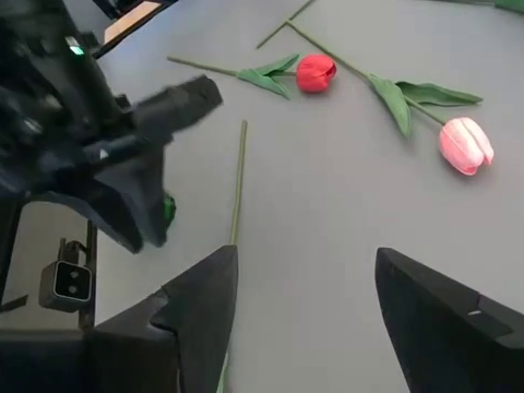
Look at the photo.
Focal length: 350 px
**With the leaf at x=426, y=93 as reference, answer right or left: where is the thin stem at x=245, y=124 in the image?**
left

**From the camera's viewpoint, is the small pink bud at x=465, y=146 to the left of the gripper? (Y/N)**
N

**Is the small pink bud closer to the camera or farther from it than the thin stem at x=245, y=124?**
closer

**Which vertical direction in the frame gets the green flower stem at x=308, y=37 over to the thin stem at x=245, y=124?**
down

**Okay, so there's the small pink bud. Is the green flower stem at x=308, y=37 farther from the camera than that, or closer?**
farther

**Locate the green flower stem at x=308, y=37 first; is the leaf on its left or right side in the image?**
right

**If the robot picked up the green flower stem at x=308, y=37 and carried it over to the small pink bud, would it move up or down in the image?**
down

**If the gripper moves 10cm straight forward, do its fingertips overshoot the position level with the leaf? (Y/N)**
N

